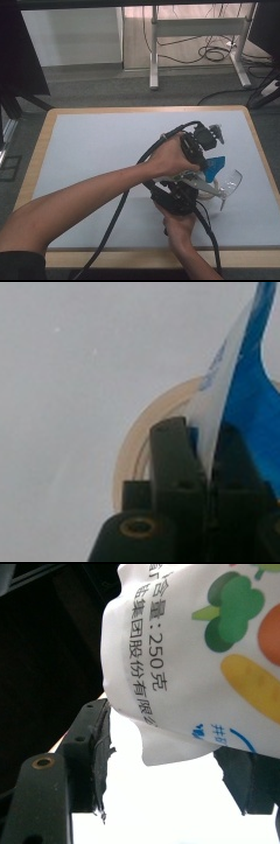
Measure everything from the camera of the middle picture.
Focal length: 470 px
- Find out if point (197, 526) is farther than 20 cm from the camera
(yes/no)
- no
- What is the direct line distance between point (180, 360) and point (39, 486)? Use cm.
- roughly 10.1 cm
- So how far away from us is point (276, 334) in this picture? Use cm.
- roughly 26.0 cm
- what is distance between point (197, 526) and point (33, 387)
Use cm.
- roughly 18.4 cm
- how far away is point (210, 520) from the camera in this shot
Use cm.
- roughly 8.7 cm
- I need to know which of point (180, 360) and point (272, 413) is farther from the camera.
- point (180, 360)
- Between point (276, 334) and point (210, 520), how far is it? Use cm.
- roughly 19.5 cm
